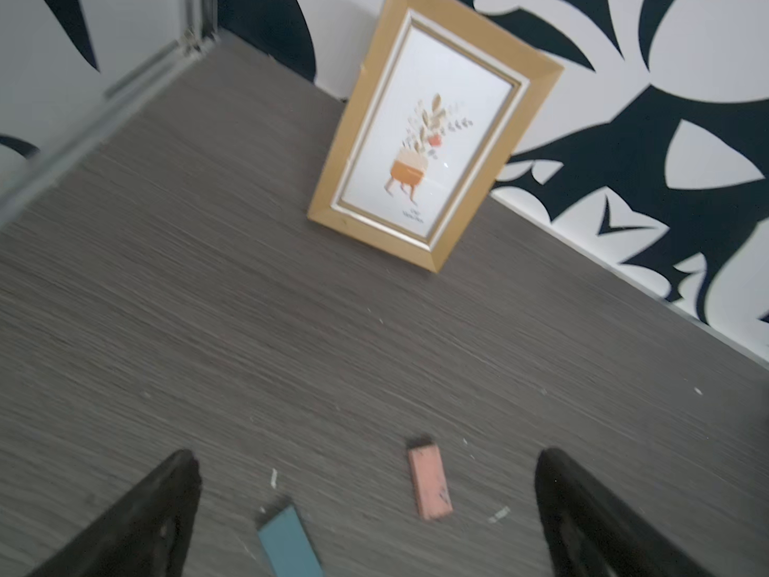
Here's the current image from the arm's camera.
Prompt: From the camera's perspective, should a hand pushing the blue eraser seen at <283, 535> sideways toward the gripper start on its left or right side?
Response: left

Prompt: Relative to the gripper in the camera image, which side does the blue eraser seen at <283, 535> occupy, left or right?
Response: left

